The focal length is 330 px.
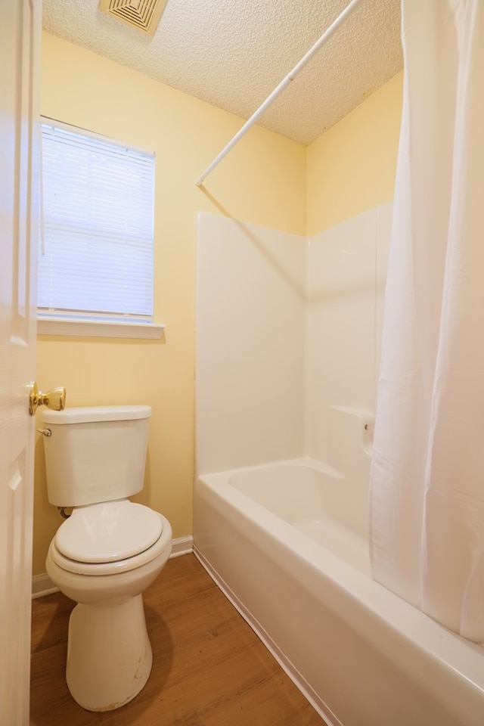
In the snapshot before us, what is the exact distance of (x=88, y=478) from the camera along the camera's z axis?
1.33m

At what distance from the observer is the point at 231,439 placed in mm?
1801

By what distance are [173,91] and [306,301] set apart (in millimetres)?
1322

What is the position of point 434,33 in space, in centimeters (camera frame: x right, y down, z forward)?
(47, -81, 80)

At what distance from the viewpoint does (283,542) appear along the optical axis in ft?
3.52

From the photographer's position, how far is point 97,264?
1.55 m

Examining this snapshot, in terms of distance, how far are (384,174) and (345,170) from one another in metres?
0.29

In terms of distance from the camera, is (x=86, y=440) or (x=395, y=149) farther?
(x=395, y=149)

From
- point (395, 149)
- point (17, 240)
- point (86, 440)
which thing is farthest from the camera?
point (395, 149)

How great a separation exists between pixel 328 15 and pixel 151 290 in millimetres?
1351

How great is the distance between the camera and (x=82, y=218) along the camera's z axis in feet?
4.94

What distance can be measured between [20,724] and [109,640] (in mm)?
435

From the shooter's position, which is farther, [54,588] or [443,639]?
[54,588]

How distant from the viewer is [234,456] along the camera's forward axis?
1.81 meters

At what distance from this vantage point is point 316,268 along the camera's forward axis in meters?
2.02

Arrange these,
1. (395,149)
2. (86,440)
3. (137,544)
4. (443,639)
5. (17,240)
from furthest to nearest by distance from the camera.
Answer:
1. (395,149)
2. (86,440)
3. (137,544)
4. (443,639)
5. (17,240)

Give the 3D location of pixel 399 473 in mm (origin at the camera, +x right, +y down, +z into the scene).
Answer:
(407, 284, 847)

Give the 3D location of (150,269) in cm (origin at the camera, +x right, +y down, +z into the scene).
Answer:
(-47, -47, 166)

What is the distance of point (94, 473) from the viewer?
1.34 m

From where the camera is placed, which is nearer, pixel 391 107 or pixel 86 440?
pixel 86 440

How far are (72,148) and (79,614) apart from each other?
6.06 feet

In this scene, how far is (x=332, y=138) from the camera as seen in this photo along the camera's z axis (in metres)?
1.95

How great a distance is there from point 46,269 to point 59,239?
0.15 meters
